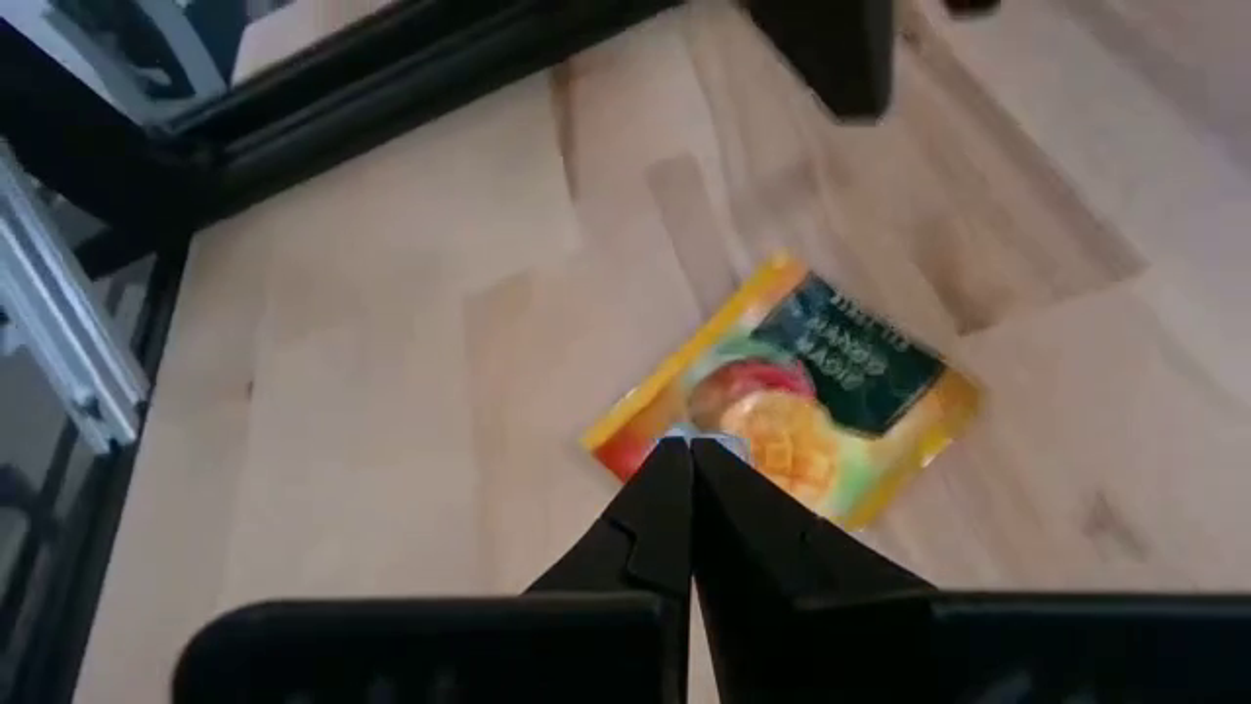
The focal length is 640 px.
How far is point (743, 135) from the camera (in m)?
0.213
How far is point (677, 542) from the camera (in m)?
0.068
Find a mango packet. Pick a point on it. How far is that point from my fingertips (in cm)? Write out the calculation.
Where the fingertips would meet: at (698, 461), depth ≈ 10.9 cm
Mango packet: at (796, 374), depth ≈ 16.1 cm
Forward = object depth − fingertip depth = 16.1 − 10.9 = 5.2 cm
Right of the fingertips ≈ 3.0 cm
Down from the fingertips ≈ -1.3 cm
Distance = √(forward² + right² + down²) = √(5.2² + 3.0² + (-1.3)²) = 6.1 cm
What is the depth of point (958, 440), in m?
0.144
